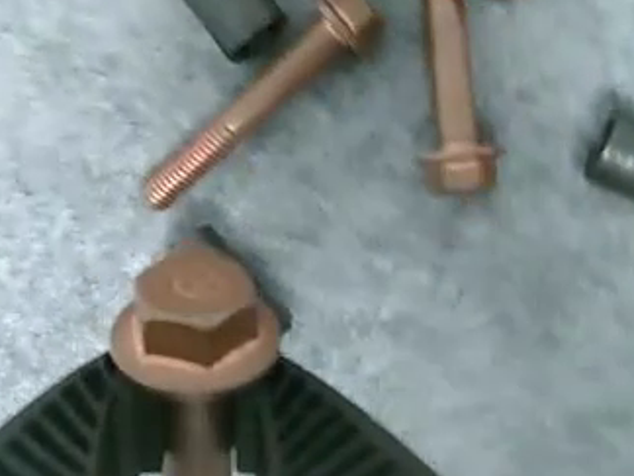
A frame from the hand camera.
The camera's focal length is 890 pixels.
What's the z-distance of the spot at 38,353 from the camera? -> The depth at the spot at 38,353 is 21 cm.
Check whether the distance from the camera to the bolt @ 196,333 is below 20 cm. Return a boolean. -> True
For this image, is the spot at 222,429 less than 5 cm away from the camera? Return a boolean. -> False
Looking at this photo, is the spot at 239,335 or the spot at 128,79 farther from where the picture was taken? -> From the camera's viewpoint, the farther of the spot at 239,335 and the spot at 128,79 is the spot at 128,79.
Between the bolt @ 196,333 and the spot at 38,353, how far is it? -> A string stretched from the spot at 38,353 to the bolt @ 196,333 would measure 11 cm.
What distance separates the spot at 226,357 from the camera? -> The spot at 226,357 is at a depth of 11 cm.
Estimate the camera's range to the spot at 513,245. -> The spot at 513,245 has a depth from the camera of 21 cm.
